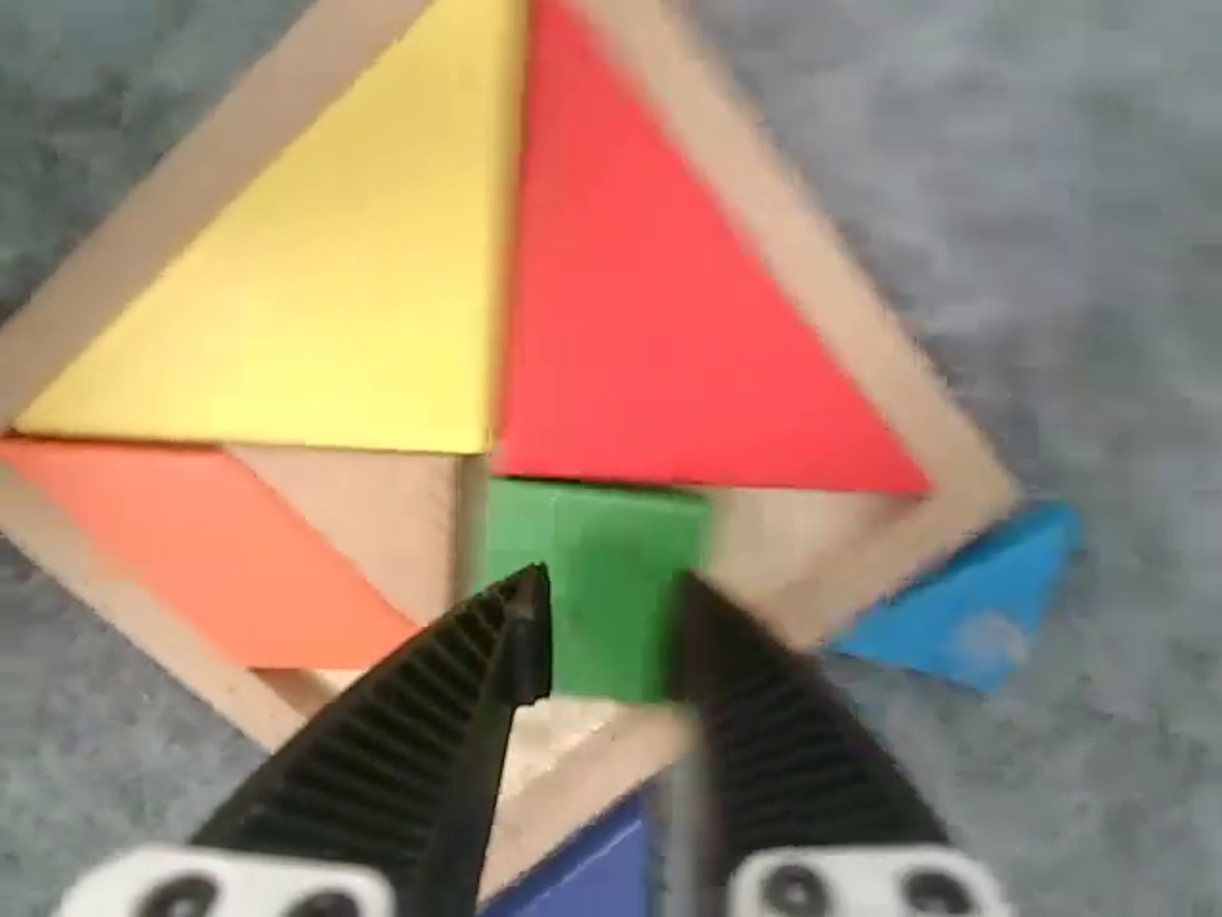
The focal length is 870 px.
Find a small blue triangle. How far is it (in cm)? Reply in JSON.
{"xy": [961, 625], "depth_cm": 15.0}
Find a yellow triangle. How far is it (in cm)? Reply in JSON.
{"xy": [329, 316], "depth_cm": 12.3}
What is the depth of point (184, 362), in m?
0.125
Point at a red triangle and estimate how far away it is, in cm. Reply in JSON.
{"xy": [663, 367], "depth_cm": 12.8}
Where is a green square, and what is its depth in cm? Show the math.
Pixel: (613, 545)
Edges: (579, 693), (600, 486)
Span in pixels = √((600 − 579)² + (693 − 486)²) = 208 px
True span ≈ 3.4 cm
Distance = focal length × true span / span in pixels = 870 × 3.4 / 208 = 14.2 cm
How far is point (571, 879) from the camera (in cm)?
15.9
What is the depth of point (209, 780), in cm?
15.7
